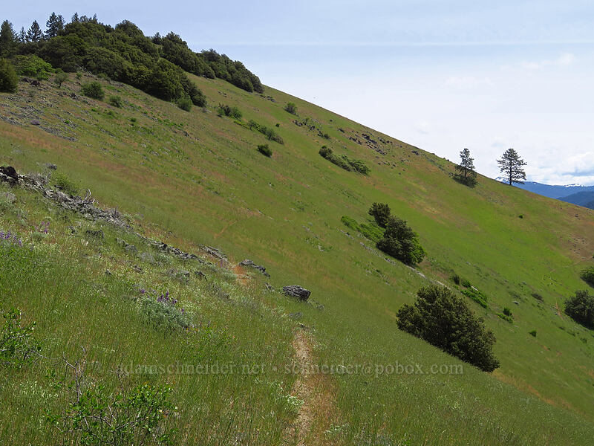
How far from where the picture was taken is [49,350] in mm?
4500

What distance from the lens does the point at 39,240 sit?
9.00 metres

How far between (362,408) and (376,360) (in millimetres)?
4471

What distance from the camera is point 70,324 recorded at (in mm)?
5467

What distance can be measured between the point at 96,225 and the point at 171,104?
46924 mm

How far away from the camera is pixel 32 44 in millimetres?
51355

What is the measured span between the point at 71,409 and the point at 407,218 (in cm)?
5537

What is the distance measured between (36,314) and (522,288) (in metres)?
55.3

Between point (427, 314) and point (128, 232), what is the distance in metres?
18.2

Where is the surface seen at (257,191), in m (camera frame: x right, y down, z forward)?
(-4.73, -3.76, 35.21)

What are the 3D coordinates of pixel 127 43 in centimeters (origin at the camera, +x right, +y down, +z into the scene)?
(-3518, -3717, 6090)

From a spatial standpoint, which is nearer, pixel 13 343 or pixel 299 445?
pixel 13 343

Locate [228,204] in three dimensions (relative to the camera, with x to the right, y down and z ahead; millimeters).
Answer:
(-6600, -1757, 28401)

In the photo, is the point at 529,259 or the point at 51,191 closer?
the point at 51,191

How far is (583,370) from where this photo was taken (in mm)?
28463

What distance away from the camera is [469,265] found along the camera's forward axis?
4454 cm

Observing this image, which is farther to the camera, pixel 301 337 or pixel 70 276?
pixel 301 337

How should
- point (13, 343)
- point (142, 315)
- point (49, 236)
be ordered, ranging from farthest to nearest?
point (49, 236)
point (142, 315)
point (13, 343)

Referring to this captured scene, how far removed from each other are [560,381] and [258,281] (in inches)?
1025

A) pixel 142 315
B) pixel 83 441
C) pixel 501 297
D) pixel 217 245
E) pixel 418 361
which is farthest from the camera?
pixel 501 297

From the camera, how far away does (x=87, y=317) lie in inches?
231

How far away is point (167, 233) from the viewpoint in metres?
17.5

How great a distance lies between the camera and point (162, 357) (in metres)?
5.61
